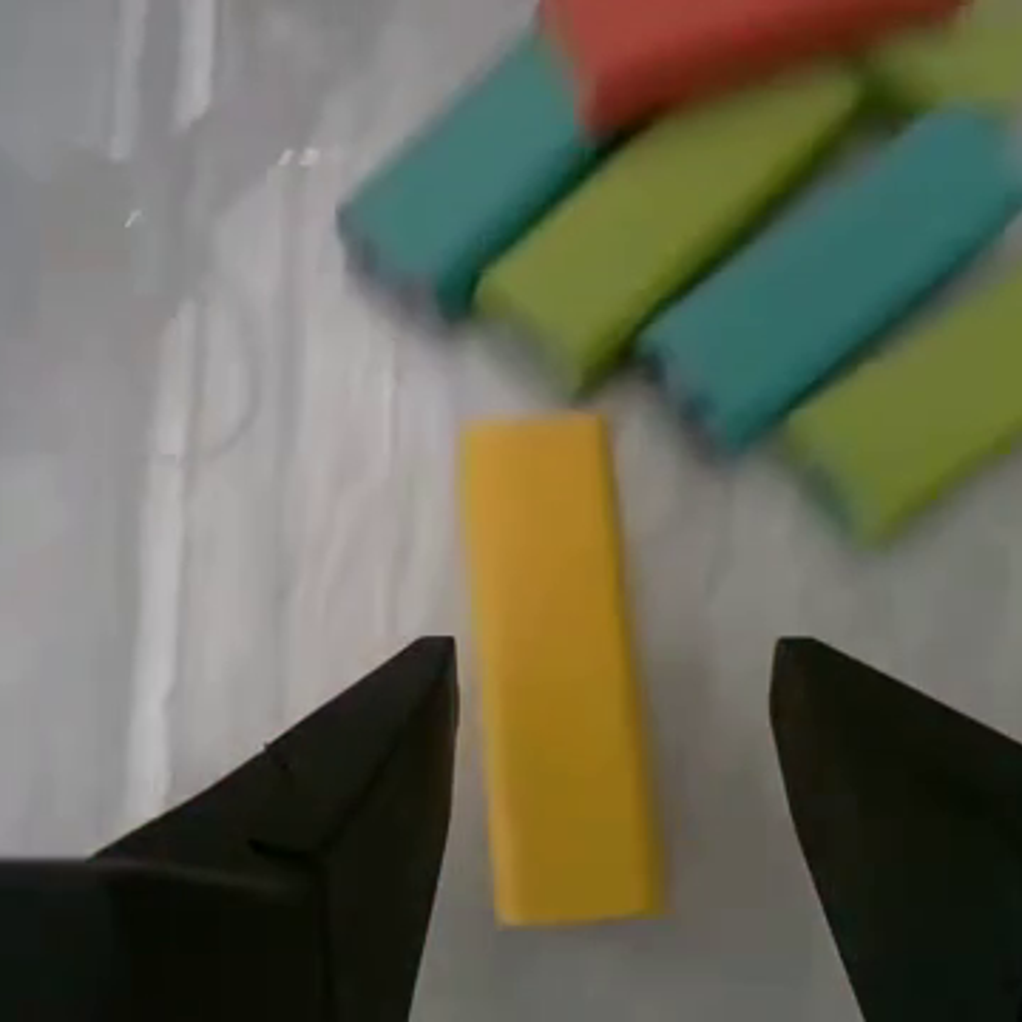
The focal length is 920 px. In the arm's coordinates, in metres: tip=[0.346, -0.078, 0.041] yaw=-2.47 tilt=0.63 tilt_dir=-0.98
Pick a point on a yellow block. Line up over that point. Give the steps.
Yellow block: at (557, 668)
Where the gripper would land: (564, 696)
Error right in the picture: about -0.002 m
Error up in the picture: about 0.004 m
Picture right, in the arm's axes = (cos(yaw), sin(yaw)) = (cos(-2.47), sin(-2.47)) = (-0.783, -0.622)
Picture up, in the arm's axes = (-sin(yaw), cos(yaw)) = (0.622, -0.783)
Move = error right * picture right + error up * picture up = -0.002 * (-0.783, -0.622) + 0.004 * (0.622, -0.783) = (0.004, -0.002) m
New position = tip + move = (0.346, -0.078) + (0.004, -0.002) = (0.350, -0.080) m
Length of the move = sqrt(0.004^2 + (-0.002)^2) = 0.004 m
Already lined up (within 0.02 m)? 0.004 < 0.02, so yes
